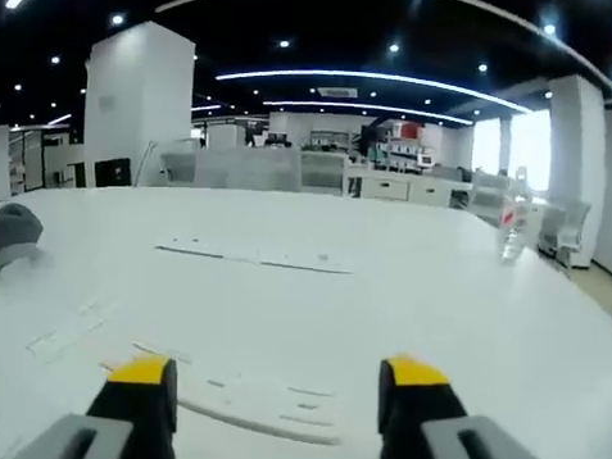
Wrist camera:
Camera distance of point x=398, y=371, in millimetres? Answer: 89 millimetres
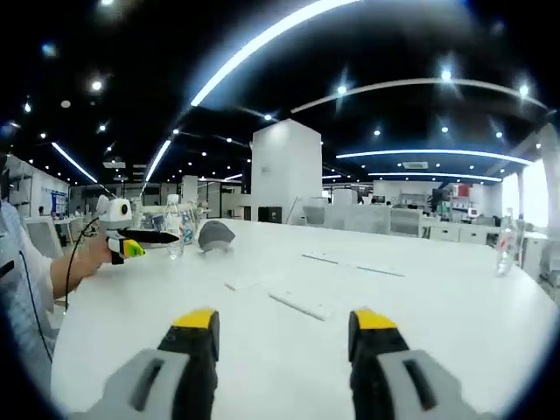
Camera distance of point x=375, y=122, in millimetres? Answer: 2912 millimetres
